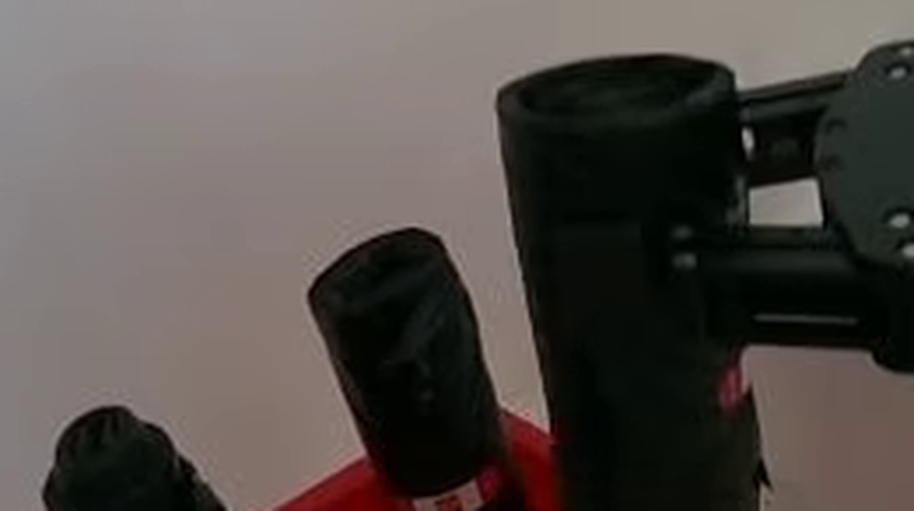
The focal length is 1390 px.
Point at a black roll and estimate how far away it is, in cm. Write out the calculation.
Position in the image: (393, 306)
Edges: (388, 493), (506, 448)
Size in the image = √((506 − 388)² + (493 − 448)²) = 126 px
Real size ≈ 3.8 cm
Distance = focal length × real size ÷ size in the image = 1390 × 3.8 ÷ 126 = 41.9 cm
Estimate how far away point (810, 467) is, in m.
0.47
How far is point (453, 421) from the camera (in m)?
0.41
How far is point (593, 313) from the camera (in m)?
0.28
